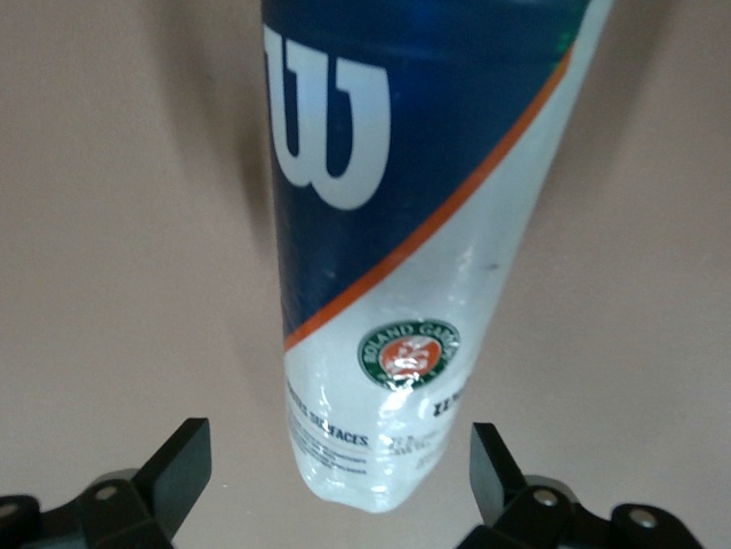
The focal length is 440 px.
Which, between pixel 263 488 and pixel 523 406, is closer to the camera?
pixel 523 406

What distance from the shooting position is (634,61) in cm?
13.9

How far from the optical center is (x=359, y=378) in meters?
0.130

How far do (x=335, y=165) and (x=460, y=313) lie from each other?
50 mm

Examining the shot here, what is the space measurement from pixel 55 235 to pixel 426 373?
17.2 centimetres

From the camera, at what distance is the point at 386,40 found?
0.236 feet

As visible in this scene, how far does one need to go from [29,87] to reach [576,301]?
0.762ft

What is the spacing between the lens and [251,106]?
0.500 feet

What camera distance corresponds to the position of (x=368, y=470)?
0.166 metres

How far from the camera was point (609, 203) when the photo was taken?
0.561 ft

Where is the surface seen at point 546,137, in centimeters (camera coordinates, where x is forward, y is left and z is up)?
(8.7, -3.5, 2.8)

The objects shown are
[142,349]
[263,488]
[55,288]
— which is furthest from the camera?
[263,488]

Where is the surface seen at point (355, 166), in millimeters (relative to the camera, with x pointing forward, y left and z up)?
(88, 3, 22)

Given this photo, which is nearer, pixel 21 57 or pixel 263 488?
pixel 21 57

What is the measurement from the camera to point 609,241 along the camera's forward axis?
182 mm

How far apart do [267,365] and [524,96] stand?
20.1 cm

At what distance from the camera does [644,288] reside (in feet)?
0.650

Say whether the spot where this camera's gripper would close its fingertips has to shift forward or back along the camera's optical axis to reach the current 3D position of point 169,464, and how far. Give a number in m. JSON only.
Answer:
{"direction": "back", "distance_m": 0.045}

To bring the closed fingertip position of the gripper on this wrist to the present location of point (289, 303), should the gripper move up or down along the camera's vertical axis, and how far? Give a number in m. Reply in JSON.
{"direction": "up", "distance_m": 0.055}

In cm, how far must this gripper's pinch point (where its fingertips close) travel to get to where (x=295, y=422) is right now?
2.1

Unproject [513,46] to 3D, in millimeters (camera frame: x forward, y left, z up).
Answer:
(72, -24, 38)

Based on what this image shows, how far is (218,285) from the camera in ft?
0.677

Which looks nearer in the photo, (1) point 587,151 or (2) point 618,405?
(1) point 587,151

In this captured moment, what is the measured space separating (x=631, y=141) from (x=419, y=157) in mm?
112

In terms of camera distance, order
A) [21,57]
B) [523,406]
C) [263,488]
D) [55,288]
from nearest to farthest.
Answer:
[21,57] → [55,288] → [523,406] → [263,488]

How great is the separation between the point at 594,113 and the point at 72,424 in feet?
1.132

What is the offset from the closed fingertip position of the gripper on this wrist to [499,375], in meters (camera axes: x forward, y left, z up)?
(0.077, -0.082, 0.010)
